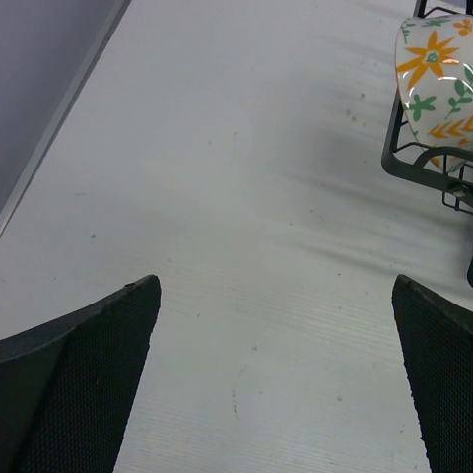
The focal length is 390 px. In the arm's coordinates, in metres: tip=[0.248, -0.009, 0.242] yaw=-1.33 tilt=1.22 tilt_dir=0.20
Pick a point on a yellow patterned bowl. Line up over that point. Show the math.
Yellow patterned bowl: pixel (460, 79)
Spot straight below the gripper: (251, 354)
Error right in the picture ≈ 0.118 m
Error up in the picture ≈ 0.150 m
Picture right, in the arm's axes = (cos(yaw), sin(yaw)) = (cos(-1.33), sin(-1.33)) = (0.238, -0.971)
Picture up, in the arm's axes = (-sin(yaw), cos(yaw)) = (0.971, 0.238)
Move = error right * picture right + error up * picture up = 0.118 * (0.238, -0.971) + 0.150 * (0.971, 0.238) = (0.174, -0.079) m
Goal = tip + move = (0.248, -0.009) + (0.174, -0.079) = (0.422, -0.088) m
Length of the move = sqrt(0.174^2 + (-0.079)^2) = 0.191 m
Lined up before the move (within 0.02 m)? 0.191 >= 0.02, so no
